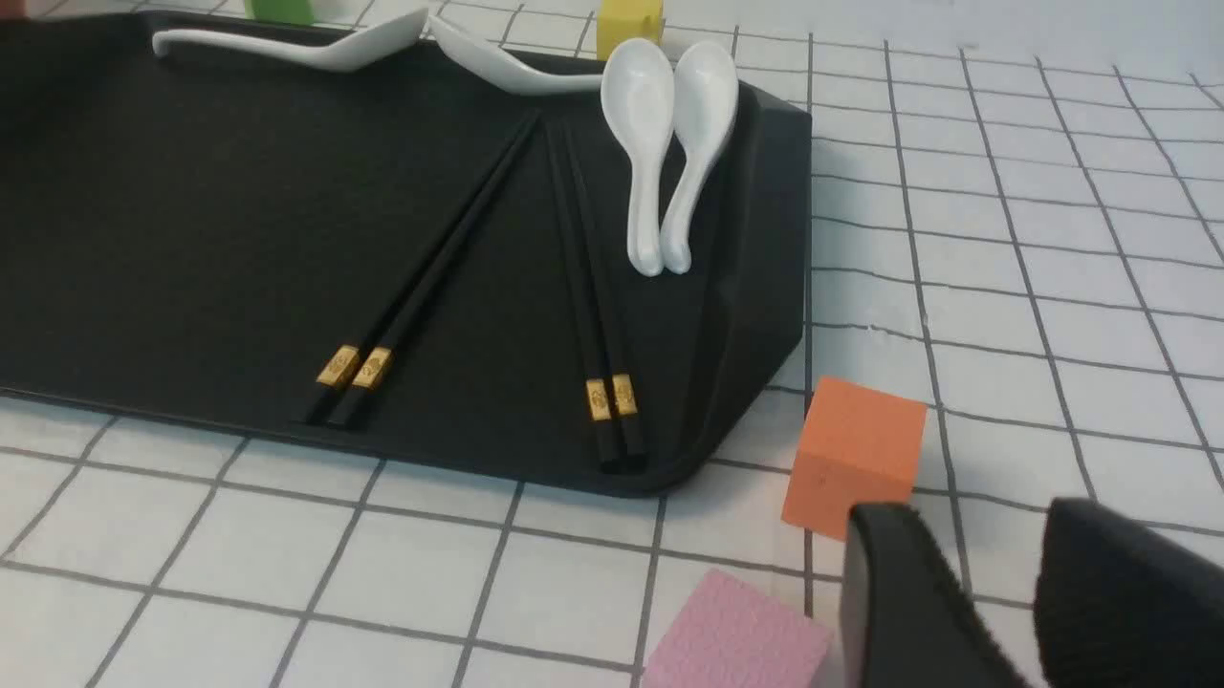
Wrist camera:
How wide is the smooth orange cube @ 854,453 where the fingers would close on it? Approximately 3.5 cm.
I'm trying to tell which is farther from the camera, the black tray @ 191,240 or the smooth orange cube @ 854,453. The black tray.
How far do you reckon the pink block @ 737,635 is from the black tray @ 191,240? Approximately 28.6 cm.
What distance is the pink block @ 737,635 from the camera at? Approximately 22.2 cm.
